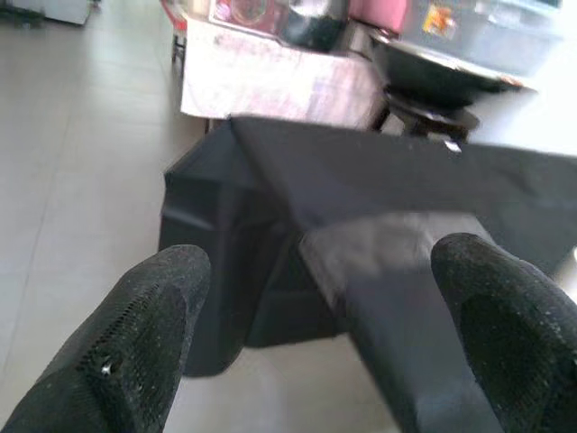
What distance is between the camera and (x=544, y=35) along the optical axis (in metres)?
0.786

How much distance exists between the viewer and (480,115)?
3.241ft

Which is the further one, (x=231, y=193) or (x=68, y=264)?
(x=68, y=264)

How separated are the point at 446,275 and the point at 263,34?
95.7 centimetres

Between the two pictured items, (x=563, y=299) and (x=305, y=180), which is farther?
(x=305, y=180)

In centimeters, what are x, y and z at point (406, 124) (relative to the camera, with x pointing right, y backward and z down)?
(27.7, -88.0, -21.5)

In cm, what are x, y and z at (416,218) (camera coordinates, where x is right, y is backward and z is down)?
(10.7, -31.3, 0.4)

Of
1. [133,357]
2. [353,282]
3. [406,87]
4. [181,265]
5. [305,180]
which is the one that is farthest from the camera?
[406,87]

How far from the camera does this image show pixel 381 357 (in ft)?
0.619

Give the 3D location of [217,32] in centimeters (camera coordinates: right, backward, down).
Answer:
(-17.1, -86.0, -42.5)

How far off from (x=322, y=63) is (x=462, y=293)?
993 millimetres

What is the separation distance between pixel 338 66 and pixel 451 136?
1.163 ft

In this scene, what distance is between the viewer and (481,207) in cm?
37.3

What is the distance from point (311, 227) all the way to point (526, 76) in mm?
827

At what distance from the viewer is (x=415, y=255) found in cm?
26.7

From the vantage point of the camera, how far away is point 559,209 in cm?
43.4

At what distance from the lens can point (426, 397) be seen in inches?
6.93

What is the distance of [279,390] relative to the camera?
0.860 metres

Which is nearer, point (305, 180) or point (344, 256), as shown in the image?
point (344, 256)

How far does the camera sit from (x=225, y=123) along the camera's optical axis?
41.8 cm

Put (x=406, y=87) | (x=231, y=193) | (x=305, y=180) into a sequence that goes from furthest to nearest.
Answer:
(x=406, y=87) > (x=231, y=193) > (x=305, y=180)

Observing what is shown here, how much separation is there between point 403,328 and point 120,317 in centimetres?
17.8

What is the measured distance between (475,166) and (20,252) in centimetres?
109.8
